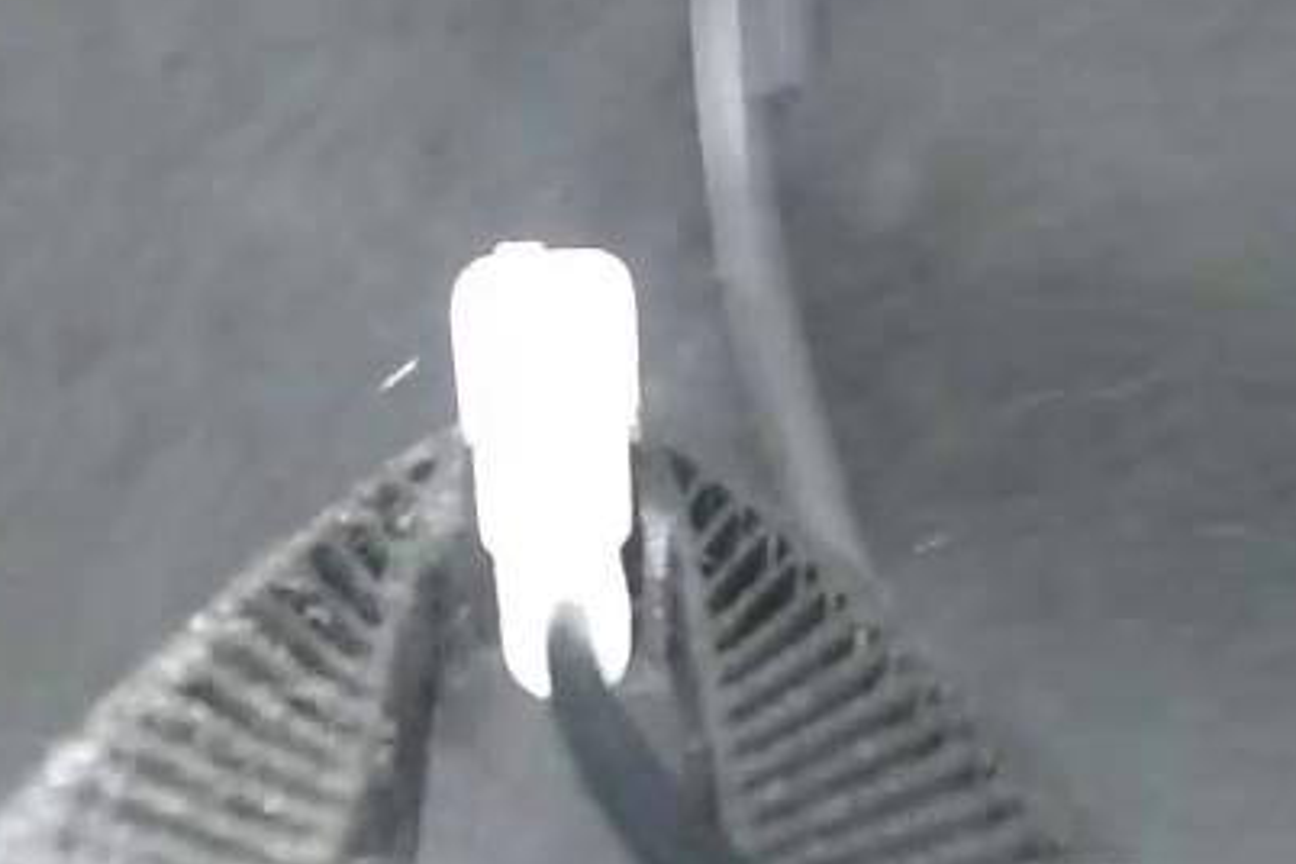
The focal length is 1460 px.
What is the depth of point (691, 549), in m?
0.113
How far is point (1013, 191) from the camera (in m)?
0.158
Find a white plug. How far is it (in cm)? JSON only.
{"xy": [540, 411], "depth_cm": 12.0}
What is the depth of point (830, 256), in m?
0.159
